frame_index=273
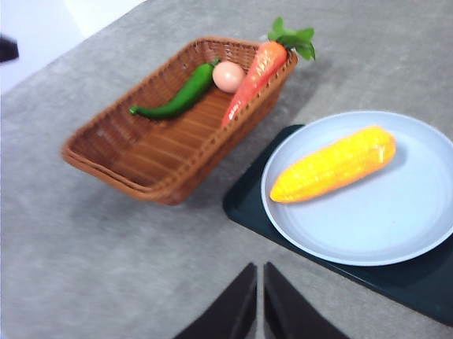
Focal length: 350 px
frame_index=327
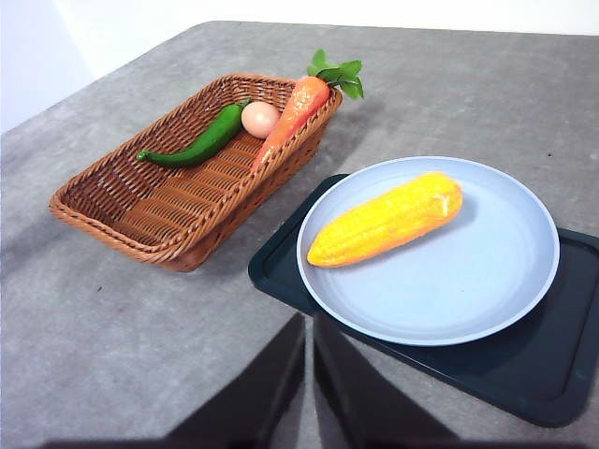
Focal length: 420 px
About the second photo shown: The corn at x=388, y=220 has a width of 4 centimeters.
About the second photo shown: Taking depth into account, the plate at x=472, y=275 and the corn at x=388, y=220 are 8 centimeters apart.
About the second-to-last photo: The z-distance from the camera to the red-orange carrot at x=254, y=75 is 45 centimeters.
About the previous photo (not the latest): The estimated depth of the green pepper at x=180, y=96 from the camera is 51 centimeters.
